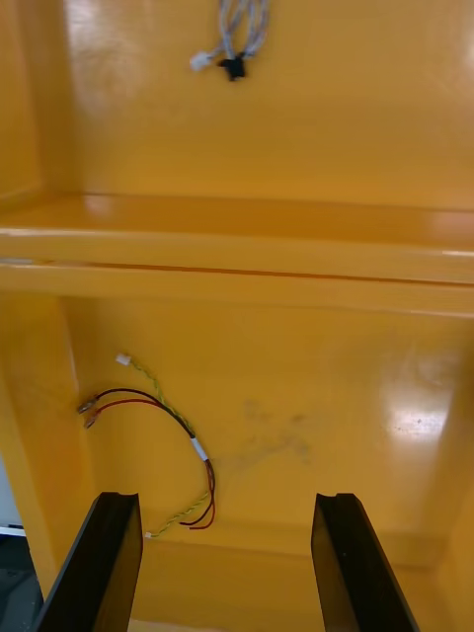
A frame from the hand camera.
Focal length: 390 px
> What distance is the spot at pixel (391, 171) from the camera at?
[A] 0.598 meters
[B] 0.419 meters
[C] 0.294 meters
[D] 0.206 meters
D
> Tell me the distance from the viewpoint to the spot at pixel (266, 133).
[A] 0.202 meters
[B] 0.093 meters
A
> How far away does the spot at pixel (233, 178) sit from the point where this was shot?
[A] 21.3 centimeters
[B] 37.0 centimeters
A
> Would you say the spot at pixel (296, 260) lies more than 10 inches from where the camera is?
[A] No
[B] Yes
A
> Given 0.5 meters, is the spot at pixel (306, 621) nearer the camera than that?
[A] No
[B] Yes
B
